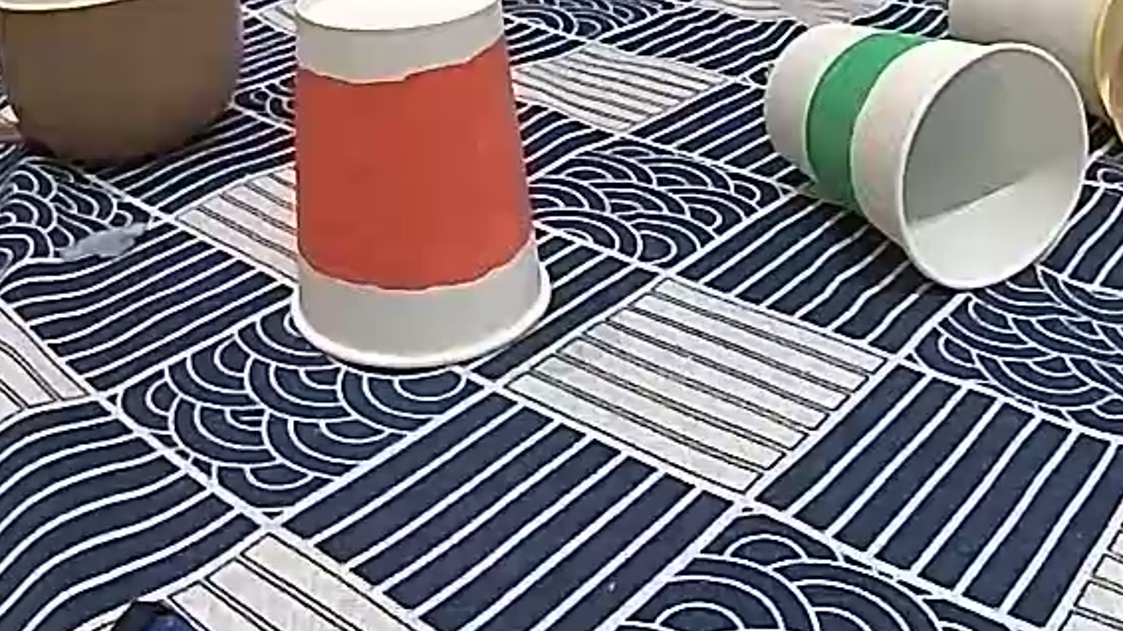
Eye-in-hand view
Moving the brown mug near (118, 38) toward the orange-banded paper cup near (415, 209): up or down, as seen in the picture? down
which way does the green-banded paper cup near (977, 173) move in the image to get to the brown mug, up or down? up
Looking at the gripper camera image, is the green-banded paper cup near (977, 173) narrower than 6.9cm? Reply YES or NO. NO
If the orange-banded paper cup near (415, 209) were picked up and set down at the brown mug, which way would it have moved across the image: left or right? left
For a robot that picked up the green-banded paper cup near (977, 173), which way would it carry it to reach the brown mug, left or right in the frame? left
